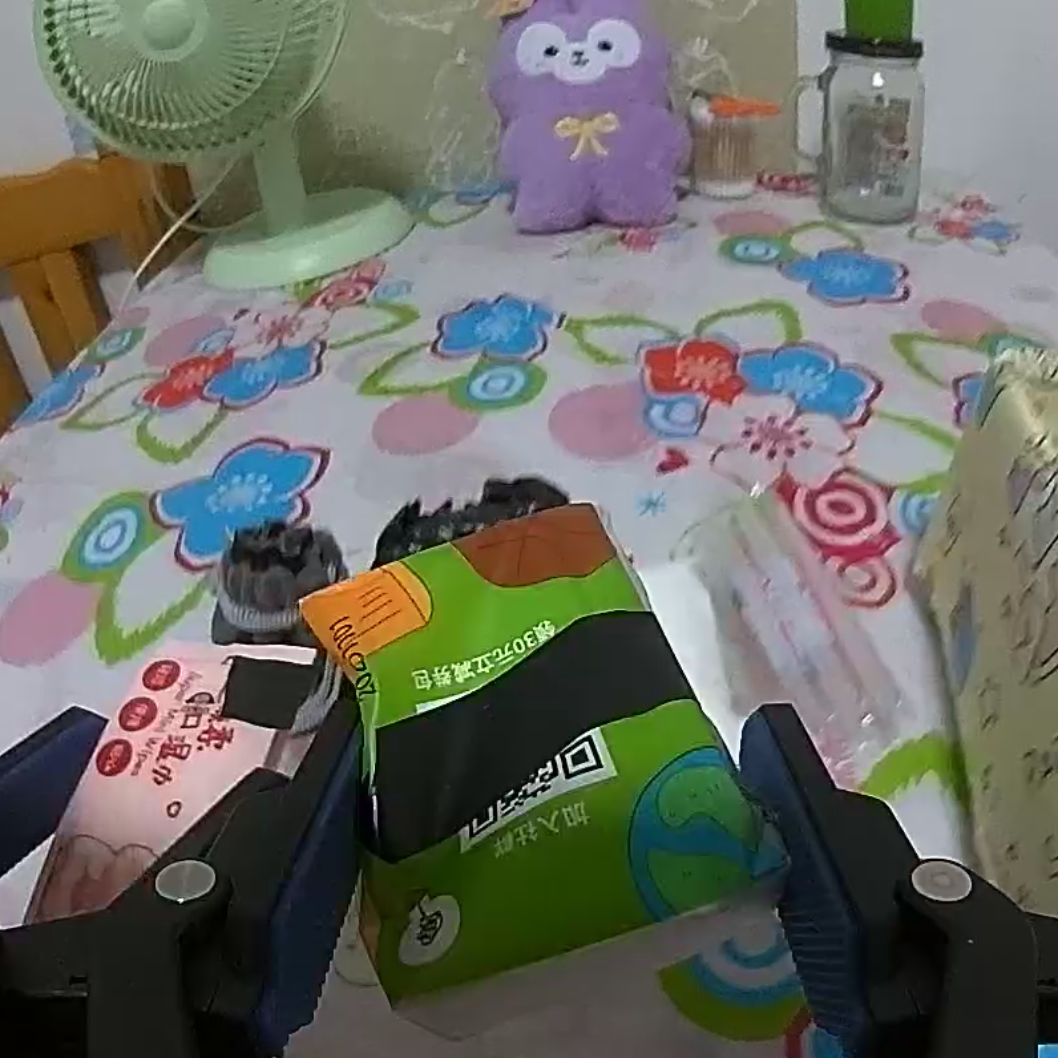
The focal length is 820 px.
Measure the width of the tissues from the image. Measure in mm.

Around 47 mm.

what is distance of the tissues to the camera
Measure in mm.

Around 100 mm.

